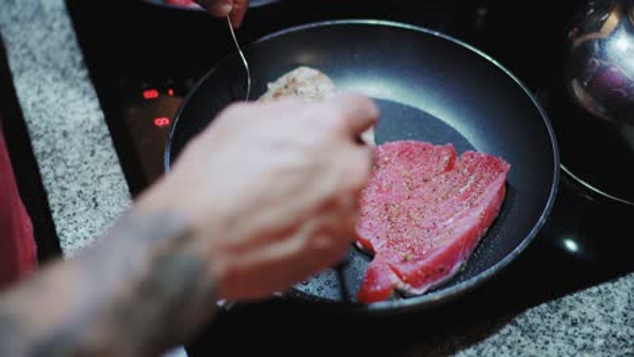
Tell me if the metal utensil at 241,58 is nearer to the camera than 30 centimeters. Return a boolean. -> false
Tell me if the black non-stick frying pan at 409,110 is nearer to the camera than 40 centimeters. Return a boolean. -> false
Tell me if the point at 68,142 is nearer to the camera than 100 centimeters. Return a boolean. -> true
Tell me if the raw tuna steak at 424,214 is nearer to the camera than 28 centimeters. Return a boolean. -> false
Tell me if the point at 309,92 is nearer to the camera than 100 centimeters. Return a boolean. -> true
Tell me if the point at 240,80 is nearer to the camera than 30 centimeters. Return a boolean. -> false
